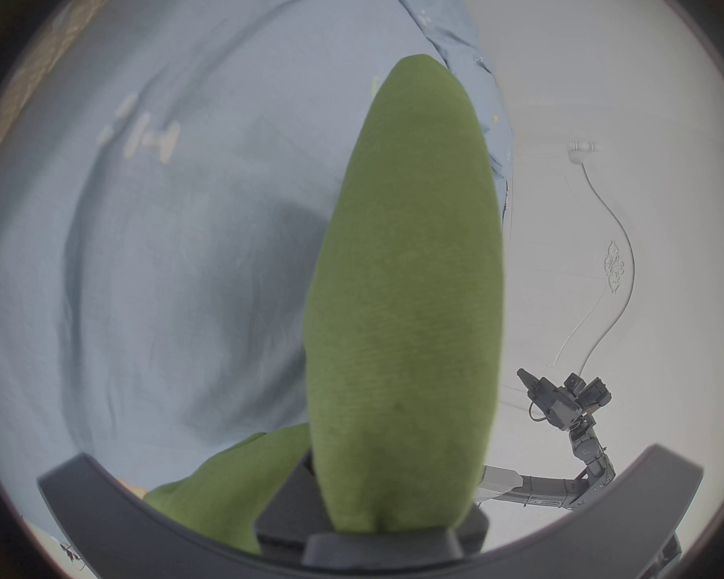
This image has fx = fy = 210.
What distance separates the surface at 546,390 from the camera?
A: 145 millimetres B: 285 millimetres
B
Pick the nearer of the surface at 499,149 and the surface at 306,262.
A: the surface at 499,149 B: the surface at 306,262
B
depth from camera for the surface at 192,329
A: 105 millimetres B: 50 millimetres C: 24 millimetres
A
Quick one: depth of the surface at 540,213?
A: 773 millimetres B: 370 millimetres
A
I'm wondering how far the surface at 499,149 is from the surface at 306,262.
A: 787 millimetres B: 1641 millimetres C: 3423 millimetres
A
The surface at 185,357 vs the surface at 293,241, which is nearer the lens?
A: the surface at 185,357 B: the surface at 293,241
A
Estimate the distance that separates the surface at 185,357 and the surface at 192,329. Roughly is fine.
19 millimetres
